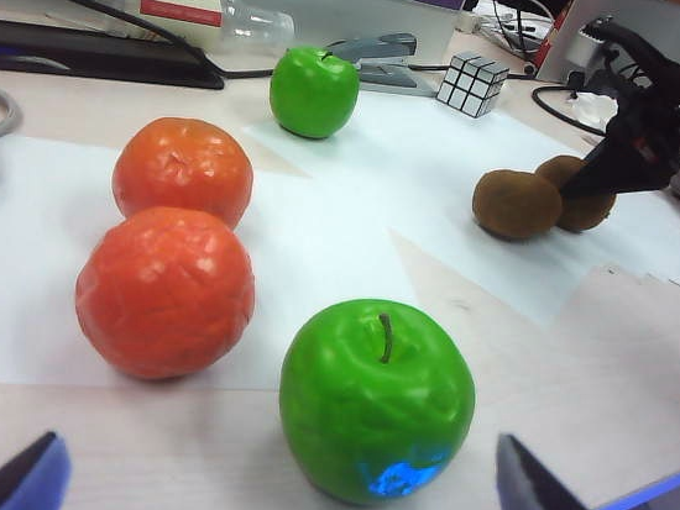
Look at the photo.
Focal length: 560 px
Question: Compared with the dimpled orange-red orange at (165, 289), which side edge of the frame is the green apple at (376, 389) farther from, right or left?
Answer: Left.

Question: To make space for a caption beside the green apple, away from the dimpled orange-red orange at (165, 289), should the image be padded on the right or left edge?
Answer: Right.

